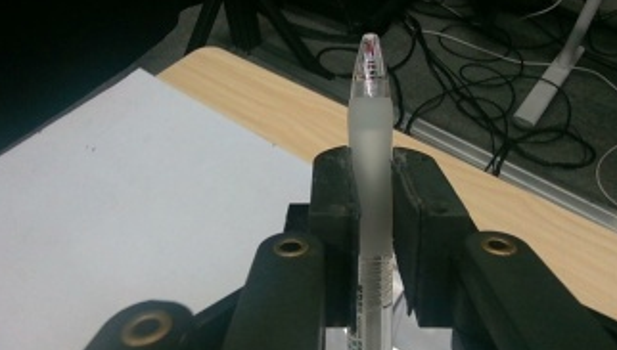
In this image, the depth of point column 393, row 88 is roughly 141 centimeters.
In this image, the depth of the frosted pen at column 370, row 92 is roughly 10 centimeters.
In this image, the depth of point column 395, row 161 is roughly 10 centimeters.
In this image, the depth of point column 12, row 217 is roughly 36 centimeters.
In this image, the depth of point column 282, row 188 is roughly 36 centimeters.
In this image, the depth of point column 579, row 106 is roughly 131 centimeters.
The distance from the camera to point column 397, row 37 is 160 centimeters.
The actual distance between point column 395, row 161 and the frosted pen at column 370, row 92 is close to 2 centimeters.
